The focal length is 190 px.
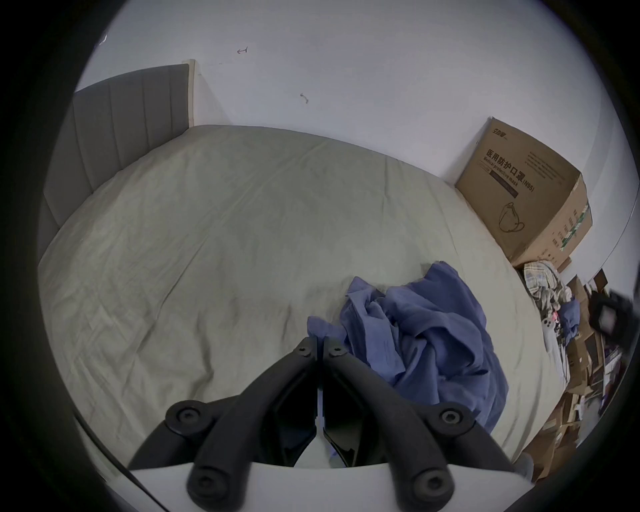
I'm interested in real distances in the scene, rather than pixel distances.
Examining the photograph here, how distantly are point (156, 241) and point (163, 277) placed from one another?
0.262 ft

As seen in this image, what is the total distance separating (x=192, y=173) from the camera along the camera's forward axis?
1.206ft

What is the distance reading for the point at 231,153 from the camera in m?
0.471

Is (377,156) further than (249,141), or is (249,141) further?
(377,156)

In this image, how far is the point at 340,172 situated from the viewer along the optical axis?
1.658ft

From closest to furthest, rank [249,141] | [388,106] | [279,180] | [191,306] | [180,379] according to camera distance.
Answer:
[180,379], [191,306], [279,180], [249,141], [388,106]

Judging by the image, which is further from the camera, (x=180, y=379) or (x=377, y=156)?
(x=377, y=156)

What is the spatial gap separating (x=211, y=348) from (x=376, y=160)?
0.785 metres

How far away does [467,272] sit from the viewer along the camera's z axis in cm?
35.7

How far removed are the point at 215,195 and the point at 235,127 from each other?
621mm

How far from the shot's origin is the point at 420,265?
1.075 feet

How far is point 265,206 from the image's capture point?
334 mm

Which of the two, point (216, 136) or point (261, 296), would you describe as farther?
point (216, 136)

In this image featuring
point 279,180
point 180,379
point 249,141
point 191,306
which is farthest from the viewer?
point 249,141

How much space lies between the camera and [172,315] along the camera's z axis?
174 millimetres

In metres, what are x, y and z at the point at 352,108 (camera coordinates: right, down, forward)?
(0.142, -0.665, 0.669)

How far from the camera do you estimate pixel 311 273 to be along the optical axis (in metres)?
0.263

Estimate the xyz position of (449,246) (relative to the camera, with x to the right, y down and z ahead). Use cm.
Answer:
(32.3, -2.5, 40.3)

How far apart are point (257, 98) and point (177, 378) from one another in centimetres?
100.7

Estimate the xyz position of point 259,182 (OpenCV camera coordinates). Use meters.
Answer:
(-0.135, -0.165, 0.386)

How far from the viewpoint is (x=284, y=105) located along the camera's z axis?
2.207 ft

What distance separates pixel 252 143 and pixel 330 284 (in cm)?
57.2

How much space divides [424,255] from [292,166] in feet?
1.299
